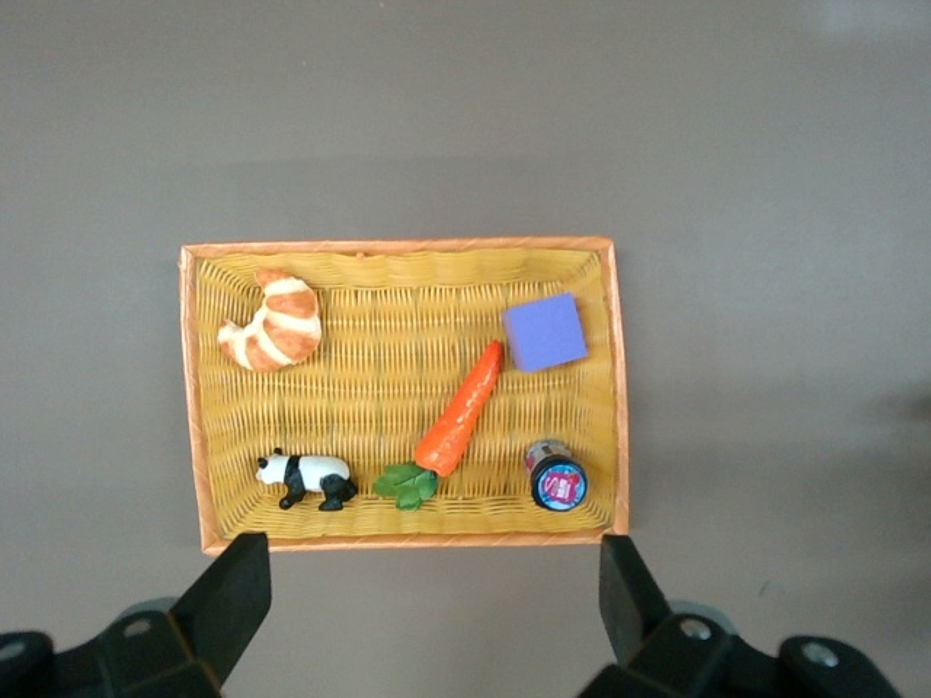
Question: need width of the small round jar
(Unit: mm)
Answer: 46mm.

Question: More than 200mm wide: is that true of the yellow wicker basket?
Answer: Yep.

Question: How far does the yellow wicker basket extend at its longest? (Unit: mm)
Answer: 395mm.

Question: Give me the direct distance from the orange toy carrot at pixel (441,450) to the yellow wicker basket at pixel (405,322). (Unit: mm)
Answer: 134mm.

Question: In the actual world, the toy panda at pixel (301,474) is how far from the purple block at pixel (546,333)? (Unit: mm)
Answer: 269mm.

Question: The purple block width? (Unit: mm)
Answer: 66mm.

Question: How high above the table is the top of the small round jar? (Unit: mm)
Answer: 92mm.

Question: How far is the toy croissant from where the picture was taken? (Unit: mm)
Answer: 517mm.

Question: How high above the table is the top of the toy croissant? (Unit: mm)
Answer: 56mm.

